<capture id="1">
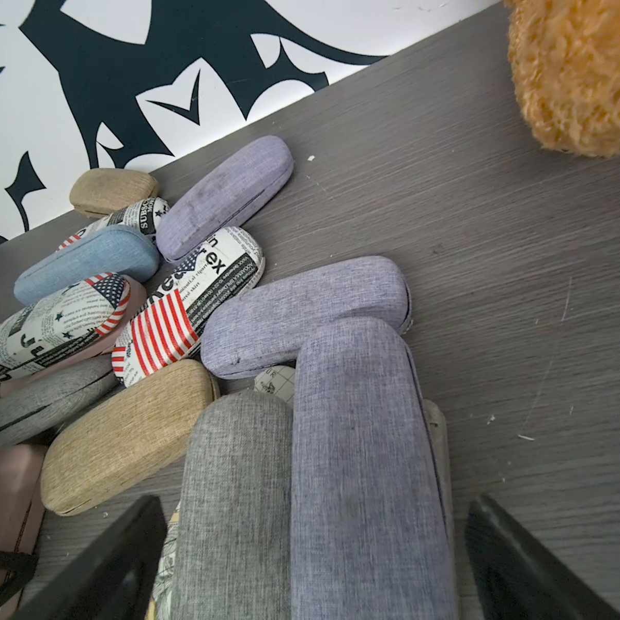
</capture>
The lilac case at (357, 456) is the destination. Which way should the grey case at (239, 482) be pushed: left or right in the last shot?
Right.
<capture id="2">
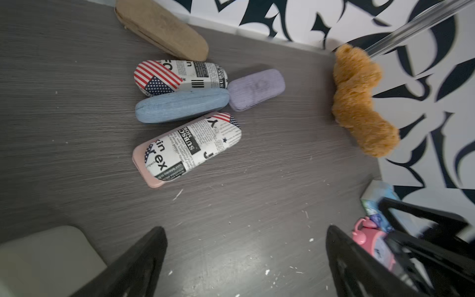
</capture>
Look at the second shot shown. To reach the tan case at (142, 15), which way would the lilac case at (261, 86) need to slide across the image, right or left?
Left.
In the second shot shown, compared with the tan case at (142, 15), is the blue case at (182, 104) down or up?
Down.
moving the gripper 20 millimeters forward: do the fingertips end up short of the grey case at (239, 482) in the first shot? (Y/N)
Y.
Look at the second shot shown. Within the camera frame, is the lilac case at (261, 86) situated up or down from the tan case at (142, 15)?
Down.
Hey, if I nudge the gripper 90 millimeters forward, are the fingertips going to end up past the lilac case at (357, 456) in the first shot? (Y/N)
Y.
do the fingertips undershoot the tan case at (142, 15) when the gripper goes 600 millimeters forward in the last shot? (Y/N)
N.
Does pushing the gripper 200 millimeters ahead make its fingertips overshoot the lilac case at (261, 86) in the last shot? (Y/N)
N.
